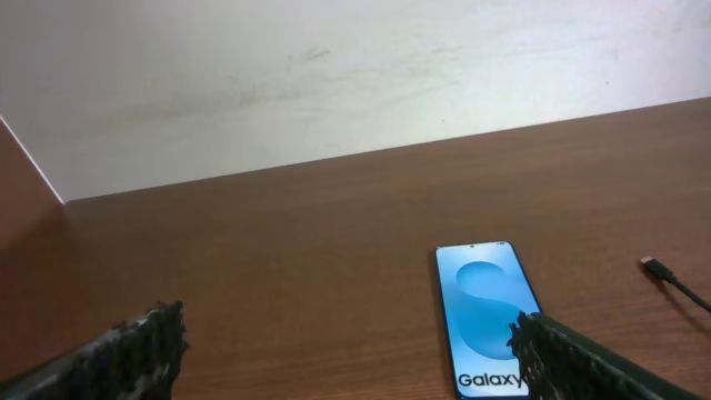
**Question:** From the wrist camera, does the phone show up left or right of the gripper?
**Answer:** right

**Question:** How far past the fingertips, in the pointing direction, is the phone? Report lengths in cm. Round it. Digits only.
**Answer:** 17

